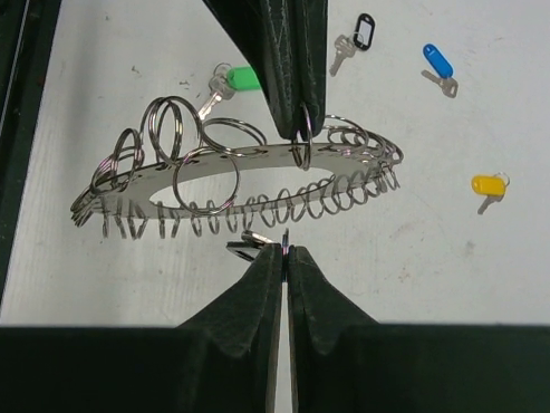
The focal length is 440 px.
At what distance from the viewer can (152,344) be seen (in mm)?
33

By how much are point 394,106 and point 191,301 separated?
30.1cm

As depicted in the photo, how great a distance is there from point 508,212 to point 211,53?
1.271 feet

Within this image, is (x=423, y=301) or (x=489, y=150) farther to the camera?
(x=489, y=150)

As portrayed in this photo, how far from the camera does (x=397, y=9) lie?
0.51m

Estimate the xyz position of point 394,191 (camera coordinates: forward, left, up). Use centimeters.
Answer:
(46.0, -12.7, 1.6)

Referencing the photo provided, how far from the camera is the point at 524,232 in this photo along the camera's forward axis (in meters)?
0.52

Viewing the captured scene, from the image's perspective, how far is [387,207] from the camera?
0.46 metres

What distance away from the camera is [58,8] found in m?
0.38

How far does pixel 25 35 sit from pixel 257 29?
309 millimetres

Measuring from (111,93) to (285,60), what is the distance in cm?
29.1

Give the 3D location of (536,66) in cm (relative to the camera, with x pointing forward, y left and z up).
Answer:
(58.6, -36.2, 19.4)

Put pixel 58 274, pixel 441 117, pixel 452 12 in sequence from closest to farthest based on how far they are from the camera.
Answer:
pixel 58 274
pixel 441 117
pixel 452 12

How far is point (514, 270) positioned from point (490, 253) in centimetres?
4.1

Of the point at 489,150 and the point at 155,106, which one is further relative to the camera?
the point at 489,150

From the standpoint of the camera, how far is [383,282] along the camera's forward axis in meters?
0.44

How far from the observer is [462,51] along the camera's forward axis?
1.771ft

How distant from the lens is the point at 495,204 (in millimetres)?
511

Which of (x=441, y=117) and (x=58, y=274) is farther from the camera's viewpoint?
(x=441, y=117)

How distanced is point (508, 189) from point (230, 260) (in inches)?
14.14

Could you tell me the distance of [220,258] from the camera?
38.1cm

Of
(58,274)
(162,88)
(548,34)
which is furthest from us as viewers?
(548,34)

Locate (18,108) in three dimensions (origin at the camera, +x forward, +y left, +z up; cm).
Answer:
(35.0, 20.1, 7.7)
